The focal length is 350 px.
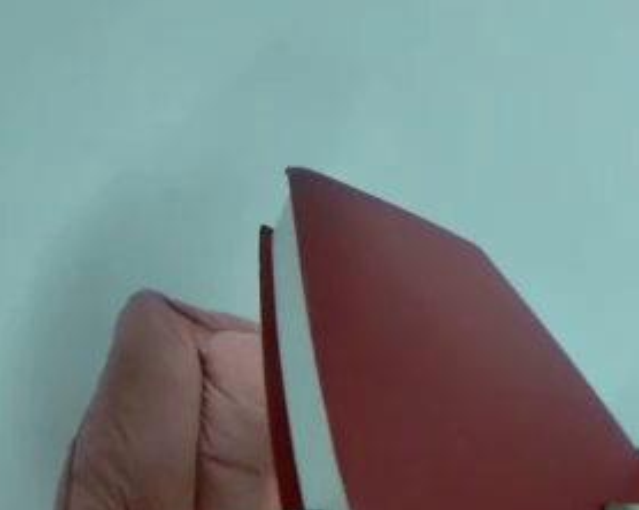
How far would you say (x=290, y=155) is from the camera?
624 mm

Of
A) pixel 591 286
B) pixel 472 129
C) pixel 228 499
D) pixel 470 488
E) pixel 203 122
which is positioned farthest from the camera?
pixel 591 286

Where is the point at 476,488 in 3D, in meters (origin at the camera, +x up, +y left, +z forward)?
(-0.055, -0.034, 0.063)

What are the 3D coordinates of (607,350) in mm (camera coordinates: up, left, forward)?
(-263, -888, 797)

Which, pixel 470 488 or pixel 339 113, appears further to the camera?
pixel 339 113

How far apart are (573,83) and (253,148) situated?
0.740 meters

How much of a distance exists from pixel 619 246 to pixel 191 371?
1082mm

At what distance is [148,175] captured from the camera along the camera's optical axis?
58.4 centimetres

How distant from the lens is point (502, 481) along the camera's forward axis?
0.066 metres

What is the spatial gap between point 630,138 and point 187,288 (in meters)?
1.141

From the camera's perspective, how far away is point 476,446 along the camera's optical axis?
74 millimetres

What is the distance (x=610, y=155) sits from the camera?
0.724m

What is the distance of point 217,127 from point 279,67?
14.1cm

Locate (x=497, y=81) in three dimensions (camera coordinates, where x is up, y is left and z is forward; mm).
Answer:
(392, -343, 666)

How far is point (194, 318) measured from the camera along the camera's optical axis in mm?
548

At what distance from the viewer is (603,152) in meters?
0.720

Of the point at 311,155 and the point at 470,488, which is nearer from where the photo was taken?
the point at 470,488

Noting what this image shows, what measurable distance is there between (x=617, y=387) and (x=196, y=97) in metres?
1.405

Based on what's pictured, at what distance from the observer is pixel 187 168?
59.5 centimetres

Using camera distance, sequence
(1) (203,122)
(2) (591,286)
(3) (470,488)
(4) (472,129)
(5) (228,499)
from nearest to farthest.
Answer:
(3) (470,488)
(5) (228,499)
(1) (203,122)
(4) (472,129)
(2) (591,286)

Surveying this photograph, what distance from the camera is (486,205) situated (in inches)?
27.17

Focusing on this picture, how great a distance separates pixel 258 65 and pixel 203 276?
0.355 metres

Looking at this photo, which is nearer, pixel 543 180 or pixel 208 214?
pixel 208 214
